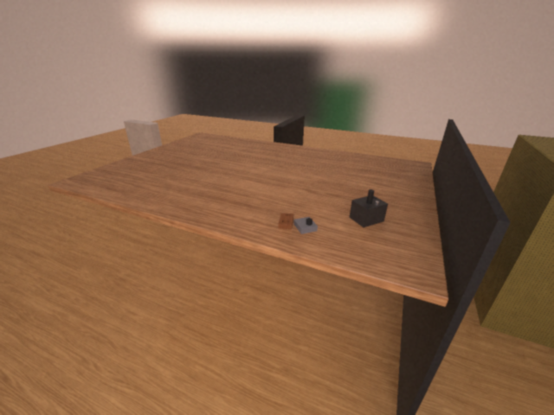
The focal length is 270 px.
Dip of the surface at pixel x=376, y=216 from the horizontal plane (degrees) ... 90 deg
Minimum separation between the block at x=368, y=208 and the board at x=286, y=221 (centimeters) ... 20 cm
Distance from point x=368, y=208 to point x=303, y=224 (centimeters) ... 22 cm
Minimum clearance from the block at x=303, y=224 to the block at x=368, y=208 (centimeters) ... 15 cm
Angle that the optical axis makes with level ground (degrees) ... 29 deg
